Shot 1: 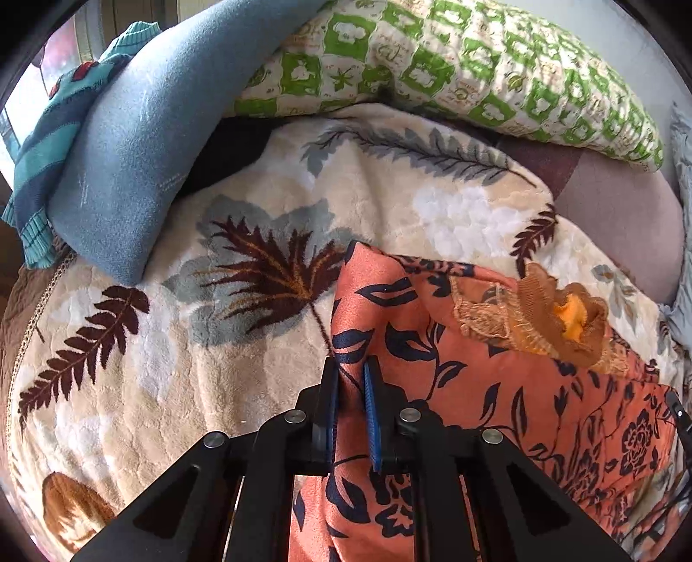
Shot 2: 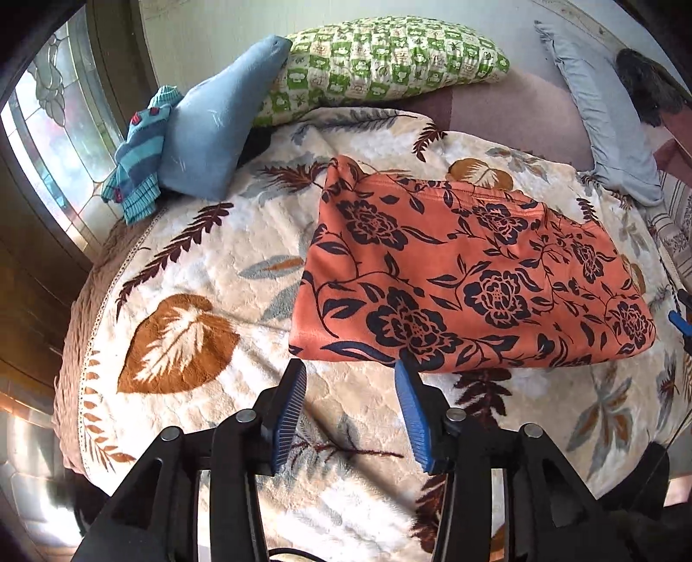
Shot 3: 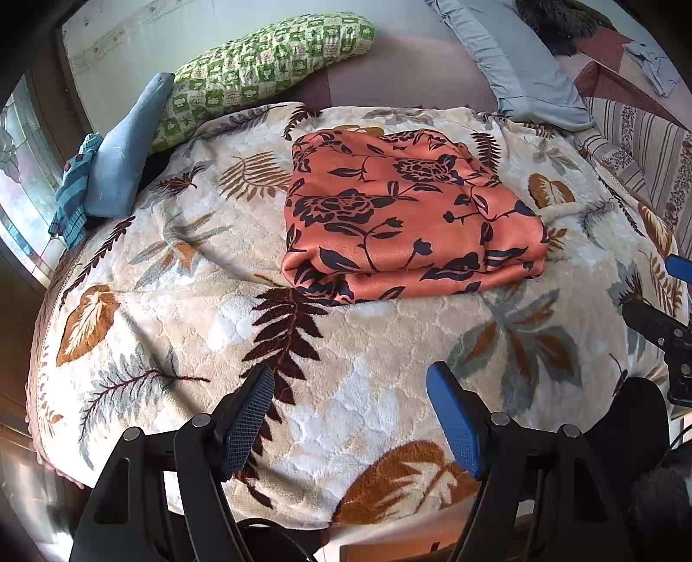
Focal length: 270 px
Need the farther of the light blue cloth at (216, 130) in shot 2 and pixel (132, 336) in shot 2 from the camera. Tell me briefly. The light blue cloth at (216, 130) in shot 2.
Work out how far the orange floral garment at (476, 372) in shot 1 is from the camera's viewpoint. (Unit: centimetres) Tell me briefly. About 15.6 cm.
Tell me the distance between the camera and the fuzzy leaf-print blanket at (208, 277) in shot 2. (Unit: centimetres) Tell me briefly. 31.1 cm or so.
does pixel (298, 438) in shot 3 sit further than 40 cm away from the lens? No.
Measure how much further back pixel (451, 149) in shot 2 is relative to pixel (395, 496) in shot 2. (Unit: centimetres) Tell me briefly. By about 28.6 cm.
